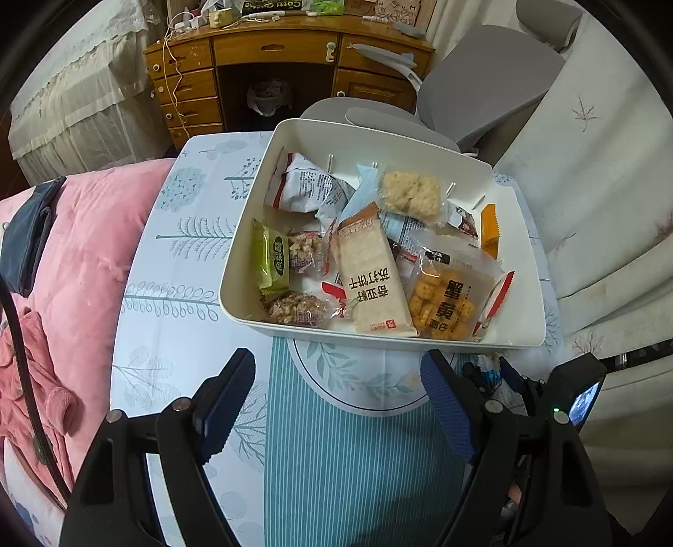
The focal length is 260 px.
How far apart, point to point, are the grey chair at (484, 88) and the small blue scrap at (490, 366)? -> roughly 61.0 centimetres
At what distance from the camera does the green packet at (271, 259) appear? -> roughly 23.7 centimetres
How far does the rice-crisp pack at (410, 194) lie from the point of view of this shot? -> roughly 28.0 centimetres
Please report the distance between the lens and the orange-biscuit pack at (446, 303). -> roughly 23.1 centimetres
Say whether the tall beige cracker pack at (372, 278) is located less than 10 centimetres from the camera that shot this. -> no
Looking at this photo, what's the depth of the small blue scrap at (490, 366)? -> roughly 25.6 centimetres
